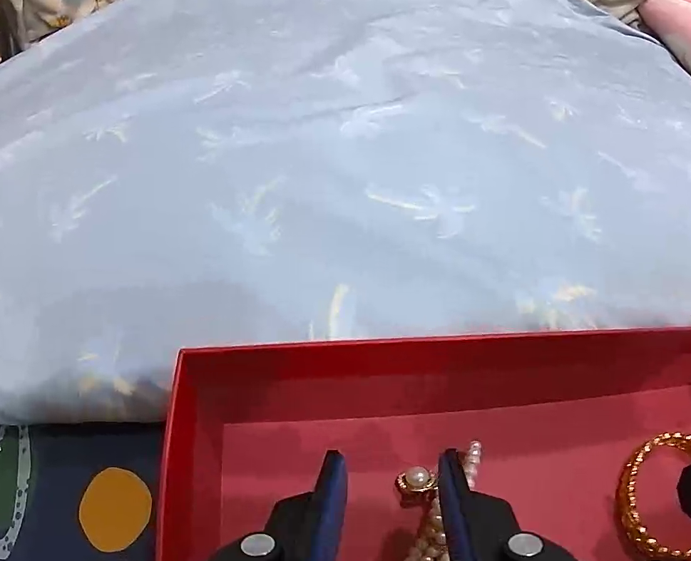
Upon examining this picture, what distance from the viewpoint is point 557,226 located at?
0.640 ft

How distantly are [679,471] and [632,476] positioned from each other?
0.102 ft

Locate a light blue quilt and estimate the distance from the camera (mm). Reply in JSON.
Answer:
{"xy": [356, 169], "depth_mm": 218}

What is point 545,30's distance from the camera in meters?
0.54

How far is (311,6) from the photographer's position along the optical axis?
1.644 feet

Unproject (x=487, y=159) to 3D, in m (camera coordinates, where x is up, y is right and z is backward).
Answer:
(0.070, 0.077, -0.232)

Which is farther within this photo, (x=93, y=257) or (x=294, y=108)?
(x=294, y=108)

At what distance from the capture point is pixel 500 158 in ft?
0.77

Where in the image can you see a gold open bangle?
(641, 505)

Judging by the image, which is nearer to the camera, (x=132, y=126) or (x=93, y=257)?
(x=93, y=257)

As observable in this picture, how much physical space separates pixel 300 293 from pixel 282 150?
0.10 meters

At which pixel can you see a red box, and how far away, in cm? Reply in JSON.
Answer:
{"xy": [463, 343], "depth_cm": 13.5}

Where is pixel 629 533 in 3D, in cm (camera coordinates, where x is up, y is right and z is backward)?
(-9.3, 10.7, -12.0)

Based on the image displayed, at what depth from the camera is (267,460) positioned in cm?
14.9

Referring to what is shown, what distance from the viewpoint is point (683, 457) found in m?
0.14

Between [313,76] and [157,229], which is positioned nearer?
[157,229]

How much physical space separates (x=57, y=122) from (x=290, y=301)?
0.927 ft

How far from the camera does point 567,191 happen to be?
0.716ft

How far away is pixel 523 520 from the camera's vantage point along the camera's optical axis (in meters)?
0.13

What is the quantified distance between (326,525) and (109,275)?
0.14m
